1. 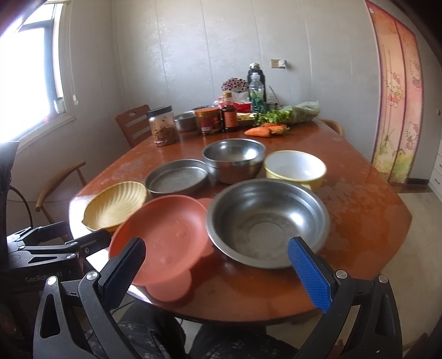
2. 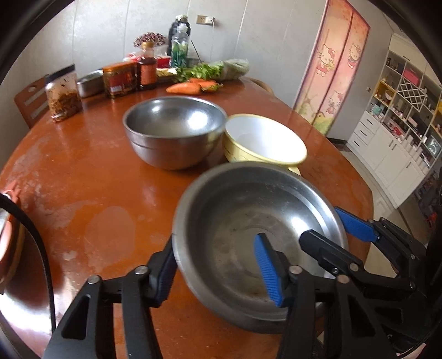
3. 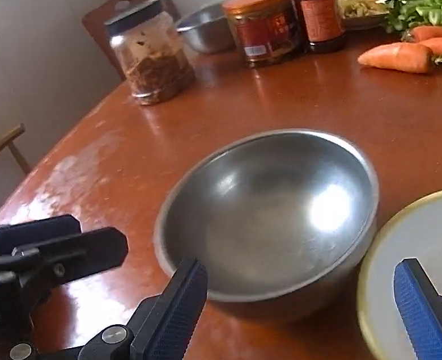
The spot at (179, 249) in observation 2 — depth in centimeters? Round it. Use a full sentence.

The spot at (179, 249) in observation 2 is at a depth of 10 cm.

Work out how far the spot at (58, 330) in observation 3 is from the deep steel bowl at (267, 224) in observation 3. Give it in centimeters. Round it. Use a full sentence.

The straight-line distance between the spot at (58, 330) in observation 3 and the deep steel bowl at (267, 224) in observation 3 is 19 cm.

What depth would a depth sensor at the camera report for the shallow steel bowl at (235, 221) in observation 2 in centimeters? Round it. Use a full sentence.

The z-distance from the camera to the shallow steel bowl at (235, 221) in observation 2 is 16 cm.

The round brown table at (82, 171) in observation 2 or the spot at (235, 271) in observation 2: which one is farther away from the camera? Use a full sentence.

Checking the round brown table at (82, 171) in observation 2 against the spot at (235, 271) in observation 2, the farther from the camera turns out to be the round brown table at (82, 171) in observation 2.

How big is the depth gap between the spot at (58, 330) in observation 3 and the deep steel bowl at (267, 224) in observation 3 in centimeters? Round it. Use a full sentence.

Seen from the camera, the spot at (58, 330) in observation 3 lies further off than the deep steel bowl at (267, 224) in observation 3 by about 4 cm.

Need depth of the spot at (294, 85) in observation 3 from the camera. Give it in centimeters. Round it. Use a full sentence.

The camera is separated from the spot at (294, 85) in observation 3 by 40 cm.

